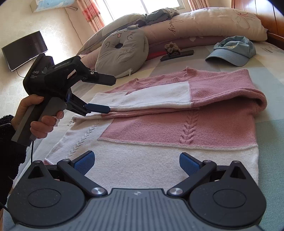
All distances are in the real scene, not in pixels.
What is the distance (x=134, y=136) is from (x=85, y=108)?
0.140m

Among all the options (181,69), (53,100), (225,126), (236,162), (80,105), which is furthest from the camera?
(181,69)

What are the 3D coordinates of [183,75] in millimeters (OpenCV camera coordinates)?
(132, -131, 343)

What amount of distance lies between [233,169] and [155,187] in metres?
0.100

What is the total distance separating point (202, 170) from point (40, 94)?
25.9 cm

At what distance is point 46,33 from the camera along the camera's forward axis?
1.509m

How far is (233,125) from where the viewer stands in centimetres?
15.8

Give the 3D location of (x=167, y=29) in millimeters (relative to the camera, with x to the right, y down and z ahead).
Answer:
(165, -492, 569)

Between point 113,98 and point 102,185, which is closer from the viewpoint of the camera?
point 102,185

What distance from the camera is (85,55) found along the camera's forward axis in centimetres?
93.9

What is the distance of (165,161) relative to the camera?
17.1cm

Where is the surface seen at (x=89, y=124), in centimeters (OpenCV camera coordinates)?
(-13.1, 0.7, 34.5)

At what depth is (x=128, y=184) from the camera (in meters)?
0.163

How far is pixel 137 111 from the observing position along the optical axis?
0.282 m

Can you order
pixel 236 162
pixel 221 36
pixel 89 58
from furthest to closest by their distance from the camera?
pixel 89 58
pixel 221 36
pixel 236 162

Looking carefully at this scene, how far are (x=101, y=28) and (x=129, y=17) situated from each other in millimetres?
1950

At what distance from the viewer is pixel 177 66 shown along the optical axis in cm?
43.5

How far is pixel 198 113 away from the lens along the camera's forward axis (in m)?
0.211

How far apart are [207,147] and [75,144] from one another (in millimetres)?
277

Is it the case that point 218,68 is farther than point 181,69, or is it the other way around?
point 181,69

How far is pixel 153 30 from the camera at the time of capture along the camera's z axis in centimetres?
60.4

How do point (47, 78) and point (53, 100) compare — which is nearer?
point (47, 78)

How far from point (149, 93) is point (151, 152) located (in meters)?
0.169
